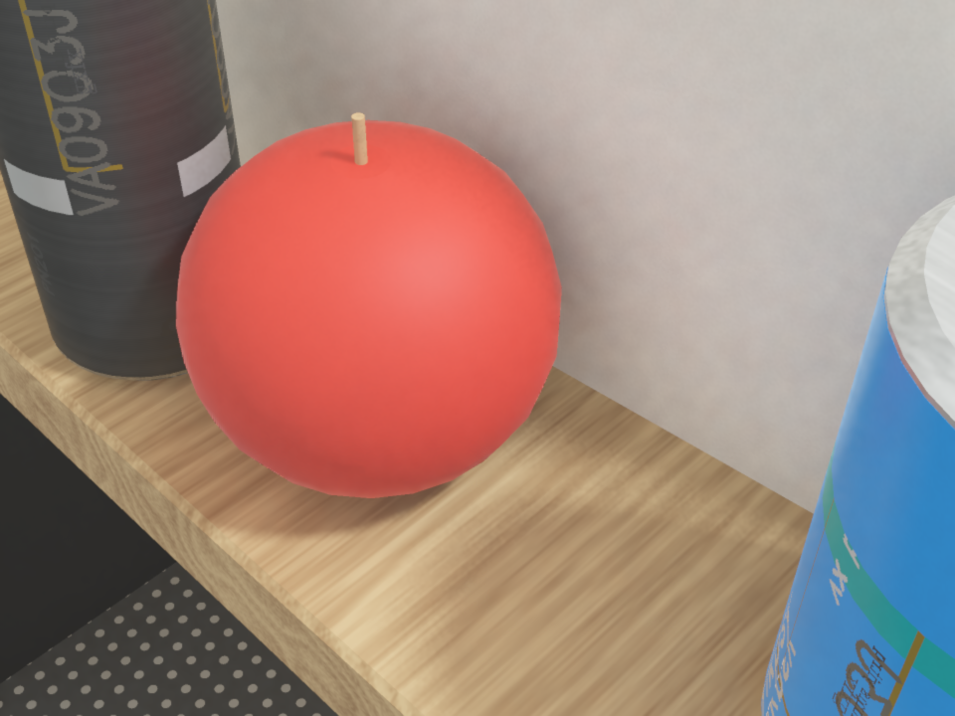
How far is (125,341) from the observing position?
28.9 cm

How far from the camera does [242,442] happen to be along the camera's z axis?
0.821 feet

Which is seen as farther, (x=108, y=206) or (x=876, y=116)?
(x=108, y=206)

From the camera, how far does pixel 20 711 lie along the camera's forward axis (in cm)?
91.6

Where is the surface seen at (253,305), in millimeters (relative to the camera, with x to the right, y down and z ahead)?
(-42, -10, 230)

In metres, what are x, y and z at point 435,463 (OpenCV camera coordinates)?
(-0.008, 0.021, 0.246)

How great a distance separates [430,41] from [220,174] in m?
0.056

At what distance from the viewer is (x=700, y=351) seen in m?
0.271

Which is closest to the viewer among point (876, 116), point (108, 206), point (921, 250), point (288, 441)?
point (921, 250)

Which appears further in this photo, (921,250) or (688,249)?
(688,249)

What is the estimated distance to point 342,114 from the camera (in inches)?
12.25

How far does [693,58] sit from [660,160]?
0.025 m

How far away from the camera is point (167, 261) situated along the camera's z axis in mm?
277

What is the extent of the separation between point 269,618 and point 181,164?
10.0cm

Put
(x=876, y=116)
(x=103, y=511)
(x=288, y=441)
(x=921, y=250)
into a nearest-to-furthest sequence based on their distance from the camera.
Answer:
(x=921, y=250) → (x=876, y=116) → (x=288, y=441) → (x=103, y=511)

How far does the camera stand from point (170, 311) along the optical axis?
0.940ft

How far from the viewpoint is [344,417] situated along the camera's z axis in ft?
0.761

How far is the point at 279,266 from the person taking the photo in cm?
22.9

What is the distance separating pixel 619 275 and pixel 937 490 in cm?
12.8

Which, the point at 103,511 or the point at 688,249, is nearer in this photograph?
the point at 688,249

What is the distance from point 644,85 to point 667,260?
40 mm

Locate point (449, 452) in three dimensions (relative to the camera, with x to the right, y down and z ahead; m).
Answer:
(-0.006, 0.019, 0.244)

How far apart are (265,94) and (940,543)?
22.8cm
